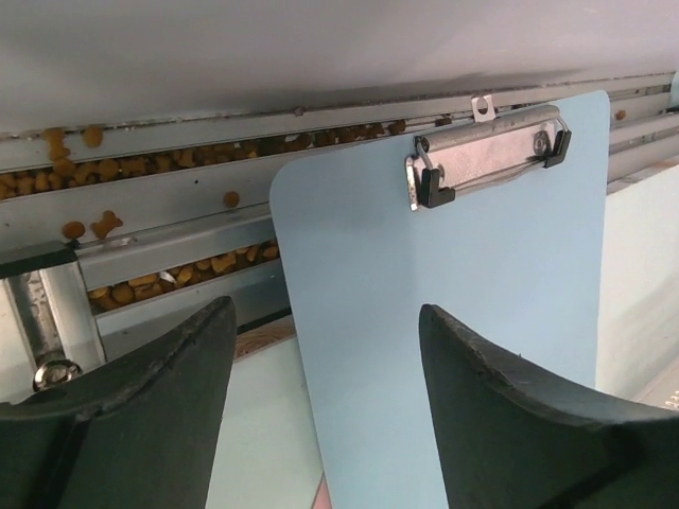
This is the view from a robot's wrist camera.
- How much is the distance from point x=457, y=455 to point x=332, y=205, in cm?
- 9.0 centimeters
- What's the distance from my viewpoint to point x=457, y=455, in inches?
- 4.1 inches
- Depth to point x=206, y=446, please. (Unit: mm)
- 114 millimeters
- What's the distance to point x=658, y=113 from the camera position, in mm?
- 468 millimeters
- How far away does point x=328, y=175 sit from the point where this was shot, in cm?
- 15.8 centimeters
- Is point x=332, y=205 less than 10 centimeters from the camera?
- no
